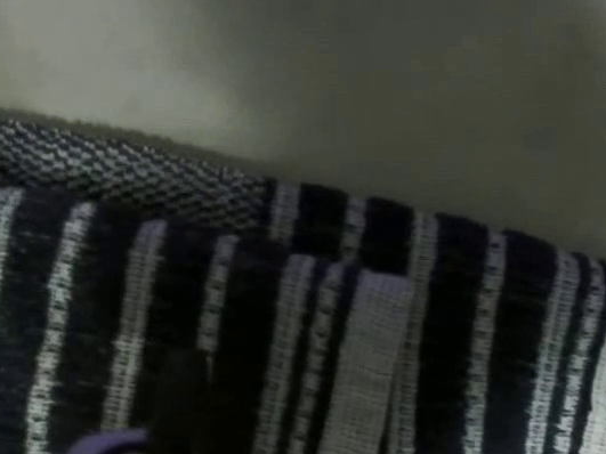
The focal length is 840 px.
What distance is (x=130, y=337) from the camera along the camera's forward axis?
0.213 meters

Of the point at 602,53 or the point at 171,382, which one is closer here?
the point at 171,382

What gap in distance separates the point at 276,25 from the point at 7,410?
13.5 centimetres

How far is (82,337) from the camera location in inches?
8.36

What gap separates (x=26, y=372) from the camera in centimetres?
21.1

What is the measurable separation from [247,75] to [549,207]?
99 mm

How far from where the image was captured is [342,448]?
0.212 metres

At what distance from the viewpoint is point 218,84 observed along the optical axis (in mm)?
255

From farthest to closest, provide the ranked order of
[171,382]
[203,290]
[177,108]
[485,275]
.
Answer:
1. [177,108]
2. [485,275]
3. [203,290]
4. [171,382]

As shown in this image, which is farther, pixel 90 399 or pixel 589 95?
pixel 589 95

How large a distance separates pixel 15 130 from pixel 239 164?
0.065 meters

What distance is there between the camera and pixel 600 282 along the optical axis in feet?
0.762

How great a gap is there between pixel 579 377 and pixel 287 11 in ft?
0.447

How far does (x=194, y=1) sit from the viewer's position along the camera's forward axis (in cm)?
25.7

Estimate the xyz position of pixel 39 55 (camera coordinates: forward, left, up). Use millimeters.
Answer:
(255, 79, 51)

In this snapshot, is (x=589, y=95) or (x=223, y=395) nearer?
(x=223, y=395)

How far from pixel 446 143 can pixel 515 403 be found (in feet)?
0.261

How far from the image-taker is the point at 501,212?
254 mm

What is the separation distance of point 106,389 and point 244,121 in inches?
3.57

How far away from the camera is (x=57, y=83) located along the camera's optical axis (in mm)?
254

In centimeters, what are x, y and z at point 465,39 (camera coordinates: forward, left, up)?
(25.8, -4.9, 5.6)

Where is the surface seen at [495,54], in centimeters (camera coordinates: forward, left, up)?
(25.7, -5.8, 5.2)

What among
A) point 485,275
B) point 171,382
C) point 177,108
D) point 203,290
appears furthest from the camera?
point 177,108
